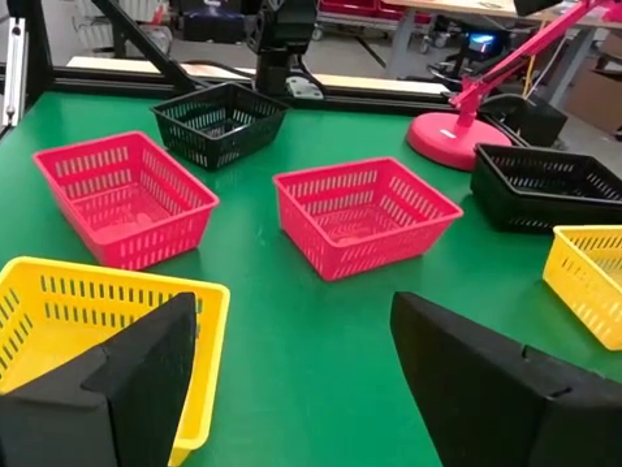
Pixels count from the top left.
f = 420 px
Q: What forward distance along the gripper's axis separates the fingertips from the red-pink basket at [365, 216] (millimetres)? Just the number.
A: 346
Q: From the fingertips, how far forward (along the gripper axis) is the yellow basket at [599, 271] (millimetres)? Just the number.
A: 214
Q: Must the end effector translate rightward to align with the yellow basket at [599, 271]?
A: Yes.
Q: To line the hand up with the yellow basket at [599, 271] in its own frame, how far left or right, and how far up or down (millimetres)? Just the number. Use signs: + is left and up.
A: (-274, -91)
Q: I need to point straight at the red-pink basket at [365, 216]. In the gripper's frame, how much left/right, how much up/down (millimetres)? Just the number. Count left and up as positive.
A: (-113, -87)
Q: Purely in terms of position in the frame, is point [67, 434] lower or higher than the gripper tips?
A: Lower.
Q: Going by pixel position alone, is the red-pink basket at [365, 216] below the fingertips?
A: No.
